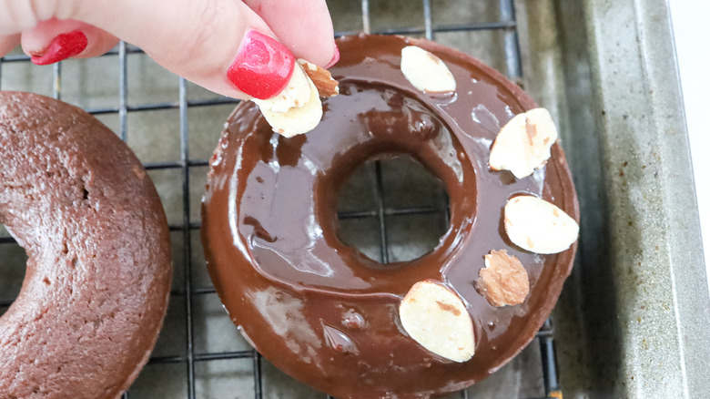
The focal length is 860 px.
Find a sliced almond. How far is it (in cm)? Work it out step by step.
Location: (438, 321)
Endpoints: (410, 289), (470, 358)
Apparent span = √((470 - 410)² + (358 - 289)²) = 91 px
Real span ≈ 1.8 cm
Depth = focal length × real span / apparent span = 860 × 1.8 / 91 = 17.0 cm
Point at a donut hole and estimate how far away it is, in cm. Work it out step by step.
Location: (392, 209)
Endpoints: (338, 212), (448, 207)
Apparent span = √((448 - 338)² + (212 - 207)²) = 110 px
Real span ≈ 2.7 cm
Depth = focal length × real span / apparent span = 860 × 2.7 / 110 = 21.1 cm
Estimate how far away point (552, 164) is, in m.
0.18
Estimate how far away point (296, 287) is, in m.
0.17
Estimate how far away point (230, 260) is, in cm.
17.4
